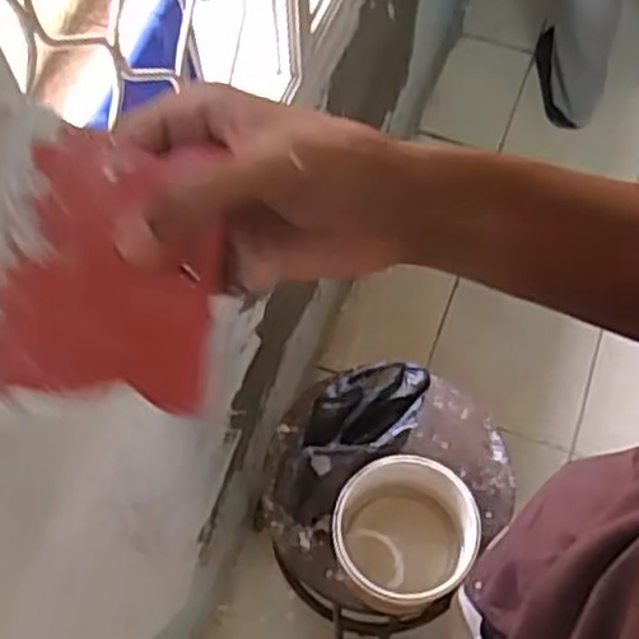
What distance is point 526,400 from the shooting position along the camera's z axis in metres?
1.592

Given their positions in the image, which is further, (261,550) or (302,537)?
(261,550)

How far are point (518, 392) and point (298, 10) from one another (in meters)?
0.869

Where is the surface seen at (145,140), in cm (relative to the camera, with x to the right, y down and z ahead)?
(-6.5, -6.7, 32.2)

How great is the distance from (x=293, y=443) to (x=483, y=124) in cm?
125.7

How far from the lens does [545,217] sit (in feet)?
1.225

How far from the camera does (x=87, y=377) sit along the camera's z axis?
28.4 centimetres

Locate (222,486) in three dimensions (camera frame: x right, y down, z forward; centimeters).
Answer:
(-14.6, 25.0, 129.3)

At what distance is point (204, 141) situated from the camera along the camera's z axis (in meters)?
0.321

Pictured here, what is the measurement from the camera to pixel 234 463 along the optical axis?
51.47 inches

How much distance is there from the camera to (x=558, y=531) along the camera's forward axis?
541mm

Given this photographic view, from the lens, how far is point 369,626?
4.218ft

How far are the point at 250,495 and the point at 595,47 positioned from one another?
1.153m

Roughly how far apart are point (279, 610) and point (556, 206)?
120.8 centimetres

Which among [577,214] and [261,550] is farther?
[261,550]

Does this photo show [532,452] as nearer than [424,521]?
No

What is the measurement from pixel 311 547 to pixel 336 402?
20.7 cm

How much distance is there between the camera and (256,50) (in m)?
0.974

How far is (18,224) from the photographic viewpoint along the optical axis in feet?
0.997

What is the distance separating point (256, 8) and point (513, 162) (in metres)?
0.632

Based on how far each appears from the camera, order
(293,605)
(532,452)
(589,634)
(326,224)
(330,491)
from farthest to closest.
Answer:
1. (532,452)
2. (293,605)
3. (330,491)
4. (589,634)
5. (326,224)

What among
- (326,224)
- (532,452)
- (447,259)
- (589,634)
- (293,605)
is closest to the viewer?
(326,224)

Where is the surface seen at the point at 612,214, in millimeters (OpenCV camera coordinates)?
(132, -47, 390)
